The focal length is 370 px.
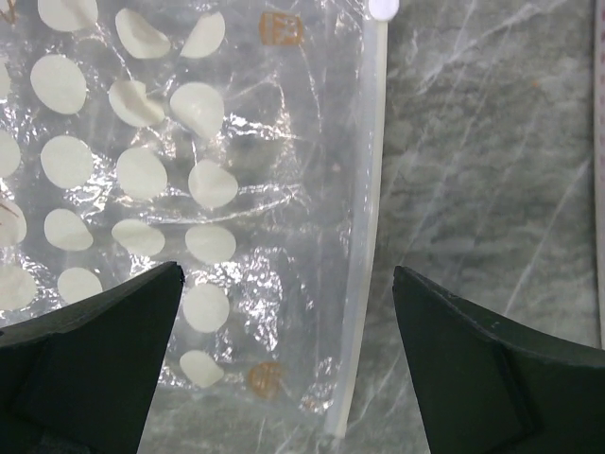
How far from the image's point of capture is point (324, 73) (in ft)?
0.659

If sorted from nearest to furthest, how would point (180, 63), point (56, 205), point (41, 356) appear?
point (41, 356) → point (180, 63) → point (56, 205)

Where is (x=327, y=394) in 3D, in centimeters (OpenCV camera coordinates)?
(1.8, 11.4, 25.4)

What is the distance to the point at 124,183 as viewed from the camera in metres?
0.207

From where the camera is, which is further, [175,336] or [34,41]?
[175,336]

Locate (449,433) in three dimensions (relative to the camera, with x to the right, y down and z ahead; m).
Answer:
(0.038, 0.053, 0.095)

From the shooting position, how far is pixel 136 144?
199 millimetres

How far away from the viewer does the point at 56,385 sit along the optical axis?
7.5cm

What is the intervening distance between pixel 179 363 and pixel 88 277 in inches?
3.10

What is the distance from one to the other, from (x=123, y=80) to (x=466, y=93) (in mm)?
195

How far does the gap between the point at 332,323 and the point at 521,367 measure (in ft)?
0.623

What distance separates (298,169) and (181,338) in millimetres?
127

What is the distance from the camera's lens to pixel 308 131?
0.702 feet

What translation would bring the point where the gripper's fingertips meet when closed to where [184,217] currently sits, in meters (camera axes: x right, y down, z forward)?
(-0.061, -0.025, 0.062)

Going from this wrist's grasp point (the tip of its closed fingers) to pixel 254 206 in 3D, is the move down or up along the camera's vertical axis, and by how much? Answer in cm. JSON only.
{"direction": "up", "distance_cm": 3.1}

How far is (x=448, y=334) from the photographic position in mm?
94

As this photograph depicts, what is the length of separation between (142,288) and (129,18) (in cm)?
15.2

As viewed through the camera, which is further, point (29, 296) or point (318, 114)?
point (29, 296)

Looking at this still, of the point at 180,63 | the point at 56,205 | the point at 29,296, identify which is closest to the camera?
the point at 180,63

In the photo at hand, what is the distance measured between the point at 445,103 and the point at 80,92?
206 millimetres

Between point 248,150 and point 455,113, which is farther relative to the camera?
point 455,113

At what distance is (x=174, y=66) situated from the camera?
0.187m

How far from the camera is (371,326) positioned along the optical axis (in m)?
0.247

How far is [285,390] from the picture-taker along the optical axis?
25.0 cm

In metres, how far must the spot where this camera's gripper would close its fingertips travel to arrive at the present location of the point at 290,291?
0.095

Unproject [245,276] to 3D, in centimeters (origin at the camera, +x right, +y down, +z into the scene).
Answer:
(-3.4, 2.9, 22.7)

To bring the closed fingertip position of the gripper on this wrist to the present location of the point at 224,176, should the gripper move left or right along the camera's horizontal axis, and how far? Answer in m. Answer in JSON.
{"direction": "left", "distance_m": 0.036}
